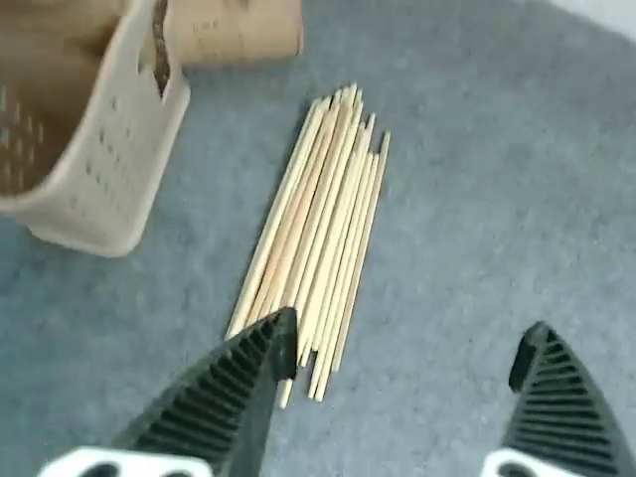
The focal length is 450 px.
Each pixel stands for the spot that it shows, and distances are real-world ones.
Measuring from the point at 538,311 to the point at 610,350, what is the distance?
2.95 inches

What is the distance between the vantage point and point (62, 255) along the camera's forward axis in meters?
0.290

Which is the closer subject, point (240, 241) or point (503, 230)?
point (240, 241)

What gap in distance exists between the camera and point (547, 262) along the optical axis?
38.1cm

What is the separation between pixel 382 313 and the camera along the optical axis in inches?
13.24

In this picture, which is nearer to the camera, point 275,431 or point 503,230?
point 275,431

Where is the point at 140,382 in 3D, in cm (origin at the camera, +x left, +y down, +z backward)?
(12.1, 9.2, -29.0)

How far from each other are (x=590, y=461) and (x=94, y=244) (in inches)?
10.80

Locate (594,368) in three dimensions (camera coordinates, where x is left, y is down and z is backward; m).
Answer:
(-0.221, 0.107, -0.373)

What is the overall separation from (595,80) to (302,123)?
0.293 m

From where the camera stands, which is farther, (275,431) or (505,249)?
(505,249)

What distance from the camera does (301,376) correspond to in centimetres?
31.5

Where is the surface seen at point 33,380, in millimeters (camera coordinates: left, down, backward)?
(181, 86, -275)

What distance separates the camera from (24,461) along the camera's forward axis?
26.7 centimetres

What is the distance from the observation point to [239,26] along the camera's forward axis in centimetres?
29.7

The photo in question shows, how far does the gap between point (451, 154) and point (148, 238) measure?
24.6 centimetres

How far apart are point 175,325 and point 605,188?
385mm

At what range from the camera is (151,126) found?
0.278m

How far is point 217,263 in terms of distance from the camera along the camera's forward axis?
0.312 metres

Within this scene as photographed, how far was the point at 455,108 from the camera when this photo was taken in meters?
0.385

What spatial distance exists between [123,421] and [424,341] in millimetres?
214
